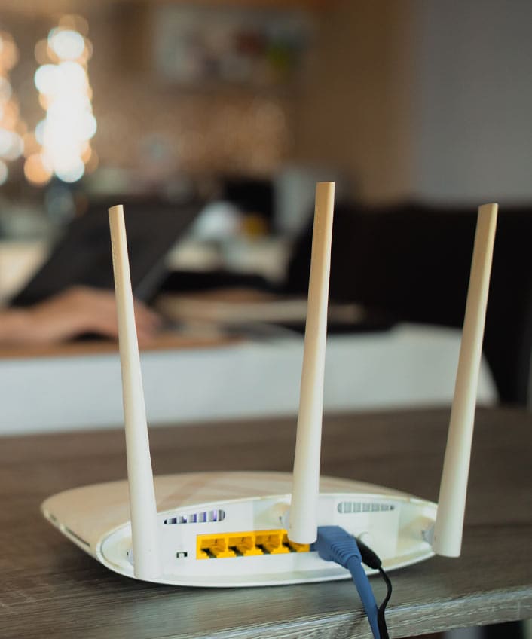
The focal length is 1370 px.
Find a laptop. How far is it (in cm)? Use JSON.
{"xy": [96, 250], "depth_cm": 150.6}
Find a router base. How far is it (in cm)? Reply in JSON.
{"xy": [240, 527], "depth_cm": 65.6}
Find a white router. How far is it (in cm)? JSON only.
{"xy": [272, 502], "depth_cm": 65.7}
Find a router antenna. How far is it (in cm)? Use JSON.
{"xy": [133, 412], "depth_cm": 59.3}
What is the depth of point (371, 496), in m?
0.675
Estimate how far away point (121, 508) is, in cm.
66.6
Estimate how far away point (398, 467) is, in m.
0.898
